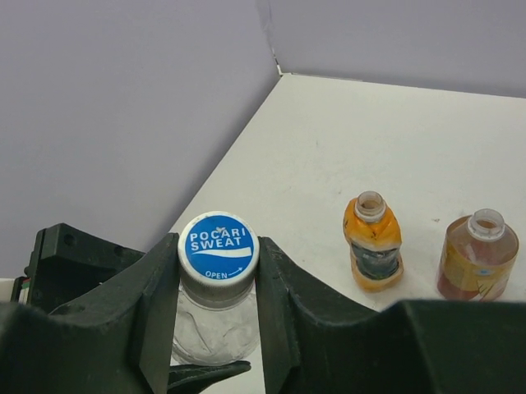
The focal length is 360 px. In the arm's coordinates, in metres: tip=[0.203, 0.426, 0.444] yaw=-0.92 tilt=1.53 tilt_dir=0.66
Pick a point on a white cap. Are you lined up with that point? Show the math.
White cap: at (218, 240)
Spot straight below the gripper: below the picture
Offset right in the picture ≈ 0.010 m
Offset up in the picture ≈ -0.012 m, after correcting for the viewing angle (in raw pixels, the point is above the landing spot)
Picture right, in the arm's axes = (cos(yaw), sin(yaw)) = (cos(-0.92), sin(-0.92)) = (0.606, -0.796)
Picture up, in the arm's axes = (-sin(yaw), cos(yaw)) = (0.796, 0.606)
Move = offset right × picture right + offset up × picture up = 0.010 × (0.606, -0.796) + (-0.012) × (0.796, 0.606) = (-0.003, -0.015) m
Goal = tip + move = (0.203, 0.426) + (-0.003, -0.015) = (0.200, 0.411) m
Distance to move = √((-0.003)² + (-0.015)²) = 0.015 m
Lined up (within 0.02 m)? 0.015 < 0.02, so yes
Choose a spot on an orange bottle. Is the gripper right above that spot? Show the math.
Orange bottle: at (371, 225)
Spot straight below the gripper: below the picture
Offset right in the picture ≈ 0.070 m
Offset up in the picture ≈ 0.134 m
Picture right, in the arm's axes = (cos(yaw), sin(yaw)) = (cos(-0.92), sin(-0.92)) = (0.606, -0.796)
Picture up, in the arm's axes = (-sin(yaw), cos(yaw)) = (0.796, 0.606)
Move = offset right × picture right + offset up × picture up = 0.070 × (0.606, -0.796) + 0.134 × (0.796, 0.606) = (0.149, 0.025) m
Goal = tip + move = (0.203, 0.426) + (0.149, 0.025) = (0.352, 0.451) m
Distance to move = √(0.149² + 0.025²) = 0.151 m
Lined up (within 0.02 m)? 0.151 ≥ 0.02, so no
